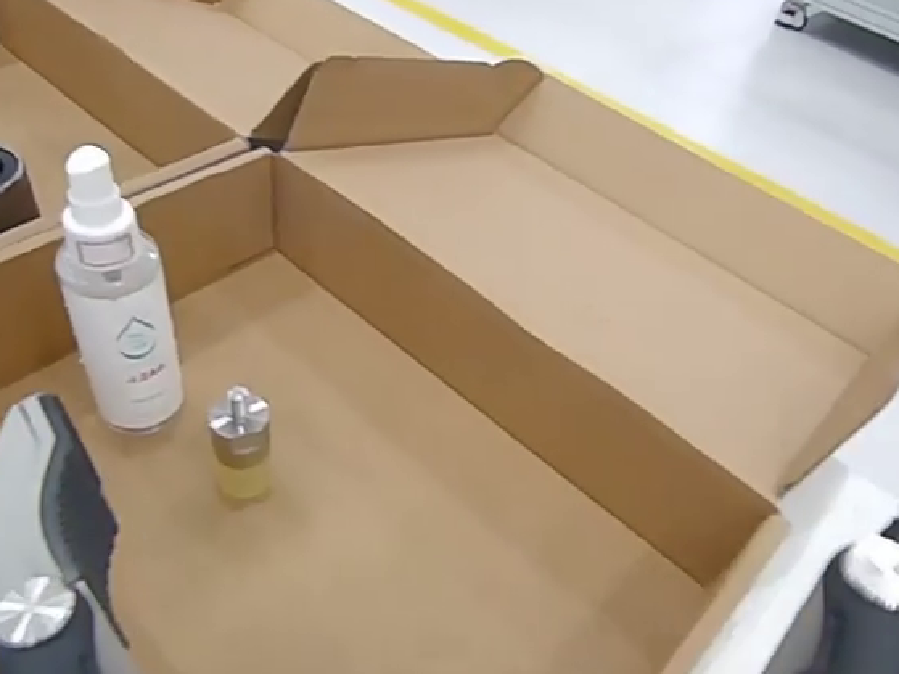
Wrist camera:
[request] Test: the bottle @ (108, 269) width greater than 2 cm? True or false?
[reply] True
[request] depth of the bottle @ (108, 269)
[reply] 298 mm, roughly.
